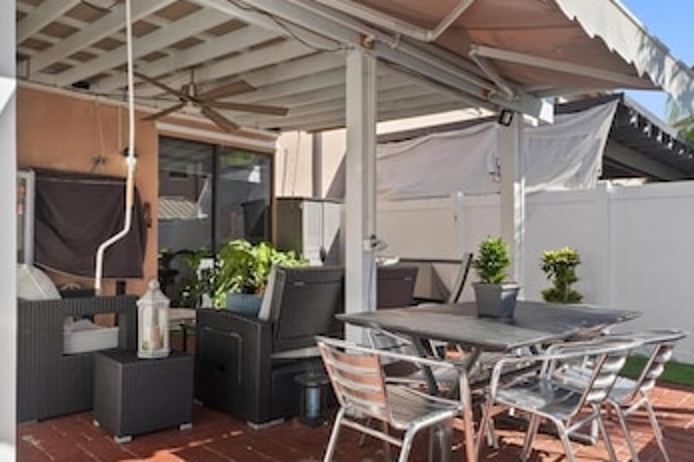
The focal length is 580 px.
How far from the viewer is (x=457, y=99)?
645 cm

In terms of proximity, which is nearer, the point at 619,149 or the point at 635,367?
the point at 635,367

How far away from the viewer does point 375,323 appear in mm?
3600

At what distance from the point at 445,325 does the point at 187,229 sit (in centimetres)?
561

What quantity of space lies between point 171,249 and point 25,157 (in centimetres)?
225

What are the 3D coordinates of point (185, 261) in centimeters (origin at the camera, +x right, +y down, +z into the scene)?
(-227, 43, 810)

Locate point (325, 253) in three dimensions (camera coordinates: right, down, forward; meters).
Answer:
(-0.33, 0.34, 8.63)

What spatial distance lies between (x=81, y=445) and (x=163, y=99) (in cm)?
474

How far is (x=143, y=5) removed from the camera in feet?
14.7

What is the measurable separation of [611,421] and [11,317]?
4.17 meters

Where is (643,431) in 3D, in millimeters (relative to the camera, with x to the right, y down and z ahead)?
(2175, 1473, 4239)

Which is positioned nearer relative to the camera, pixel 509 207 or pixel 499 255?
pixel 499 255

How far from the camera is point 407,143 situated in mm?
10830

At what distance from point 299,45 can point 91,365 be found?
10.4 ft

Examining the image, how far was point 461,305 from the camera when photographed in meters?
4.63

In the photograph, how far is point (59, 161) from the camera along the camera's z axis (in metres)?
6.85

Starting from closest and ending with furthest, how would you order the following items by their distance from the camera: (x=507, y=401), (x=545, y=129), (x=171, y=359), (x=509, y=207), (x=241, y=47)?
(x=507, y=401), (x=171, y=359), (x=241, y=47), (x=509, y=207), (x=545, y=129)

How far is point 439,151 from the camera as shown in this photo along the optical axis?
10.2 metres

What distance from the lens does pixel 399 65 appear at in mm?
5038

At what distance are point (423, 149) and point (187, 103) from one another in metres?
5.23

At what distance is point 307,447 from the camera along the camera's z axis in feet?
12.5

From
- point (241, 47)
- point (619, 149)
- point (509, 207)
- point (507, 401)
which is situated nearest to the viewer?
point (507, 401)

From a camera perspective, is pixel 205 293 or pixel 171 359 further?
pixel 205 293
